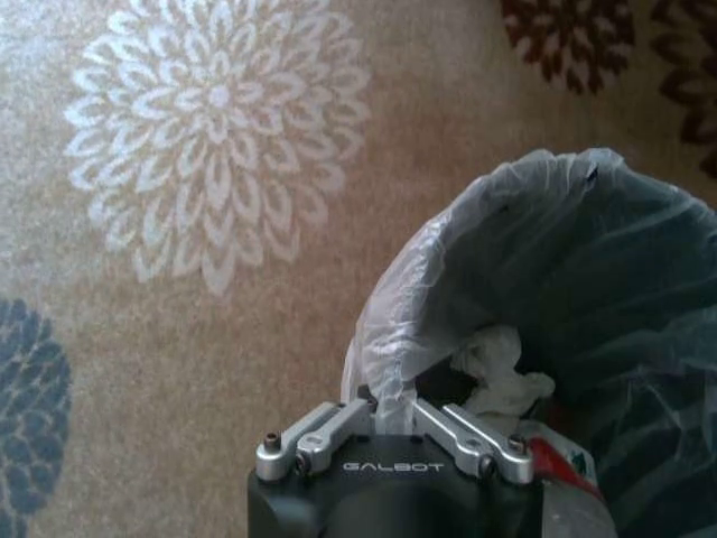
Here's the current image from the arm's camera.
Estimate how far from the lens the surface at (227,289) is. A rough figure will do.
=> 51 cm
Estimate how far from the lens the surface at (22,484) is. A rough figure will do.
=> 44 cm
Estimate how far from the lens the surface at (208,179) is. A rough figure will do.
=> 55 cm
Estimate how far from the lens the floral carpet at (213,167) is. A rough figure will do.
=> 56 cm
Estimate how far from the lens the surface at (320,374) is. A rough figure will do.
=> 49 cm
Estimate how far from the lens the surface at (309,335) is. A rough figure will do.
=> 50 cm
